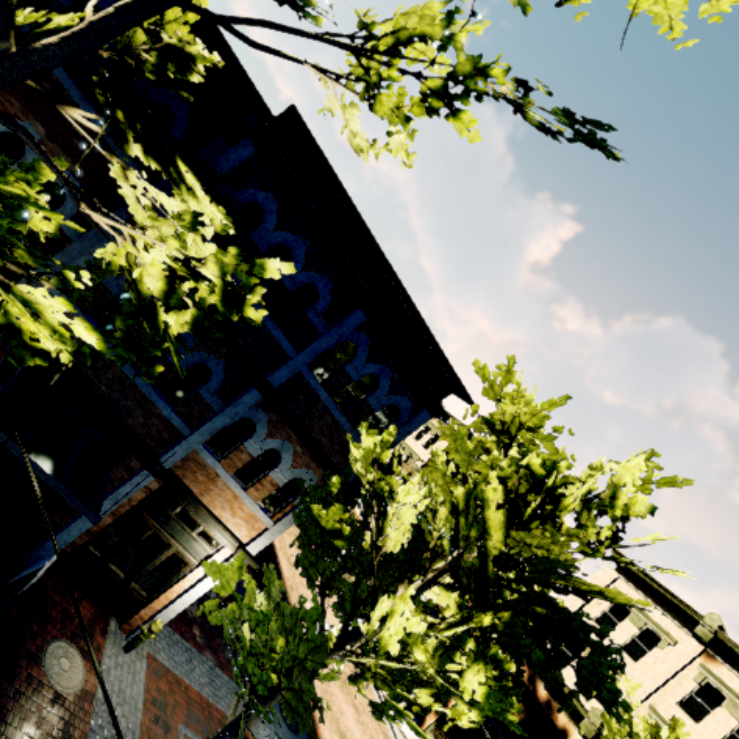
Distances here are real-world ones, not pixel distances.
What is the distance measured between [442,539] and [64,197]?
27.2 meters

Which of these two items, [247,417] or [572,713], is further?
[572,713]

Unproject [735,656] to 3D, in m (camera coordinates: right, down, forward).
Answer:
(16.06, 12.73, 23.95)

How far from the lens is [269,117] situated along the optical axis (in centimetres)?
929

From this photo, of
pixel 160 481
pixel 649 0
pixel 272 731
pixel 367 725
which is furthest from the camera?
pixel 367 725

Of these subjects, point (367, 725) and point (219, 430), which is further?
point (367, 725)

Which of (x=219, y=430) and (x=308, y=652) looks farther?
(x=219, y=430)

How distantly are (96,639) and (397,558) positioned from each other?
6707mm

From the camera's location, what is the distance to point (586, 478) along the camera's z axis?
6.77 meters

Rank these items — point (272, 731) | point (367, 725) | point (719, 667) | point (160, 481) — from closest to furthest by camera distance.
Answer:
point (160, 481)
point (272, 731)
point (367, 725)
point (719, 667)

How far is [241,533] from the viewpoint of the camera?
37.6 ft

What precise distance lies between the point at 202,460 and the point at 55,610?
4.12 metres

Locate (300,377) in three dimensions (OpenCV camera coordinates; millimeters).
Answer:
(-1543, 168, 10855)

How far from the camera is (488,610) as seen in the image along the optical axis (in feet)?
24.0

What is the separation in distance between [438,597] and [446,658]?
2.41 metres

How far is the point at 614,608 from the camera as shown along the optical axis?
28236mm

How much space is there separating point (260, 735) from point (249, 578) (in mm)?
7730

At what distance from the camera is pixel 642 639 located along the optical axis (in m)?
26.5

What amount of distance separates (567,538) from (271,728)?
1183 cm

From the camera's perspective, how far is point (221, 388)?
10413 millimetres

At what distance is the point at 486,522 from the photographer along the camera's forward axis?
7578 mm

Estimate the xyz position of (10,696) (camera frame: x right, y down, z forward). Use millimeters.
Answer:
(-5842, 5297, 7711)

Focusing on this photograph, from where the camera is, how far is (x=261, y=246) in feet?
32.0
